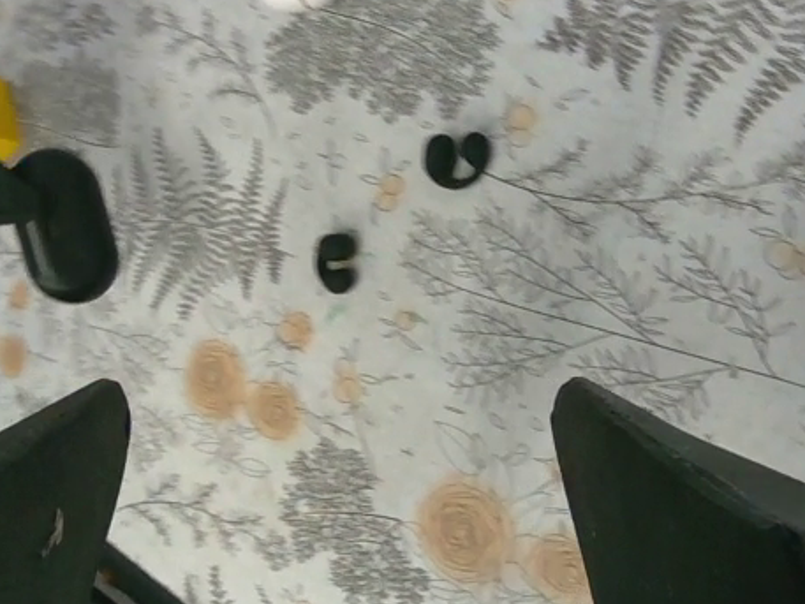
The fingertips would draw even with the floral cloth @ 733,48 after a forward move of 5.8 inches.
The arm's lateral step to align the jaws with the floral cloth @ 733,48 is 5.2 inches right.
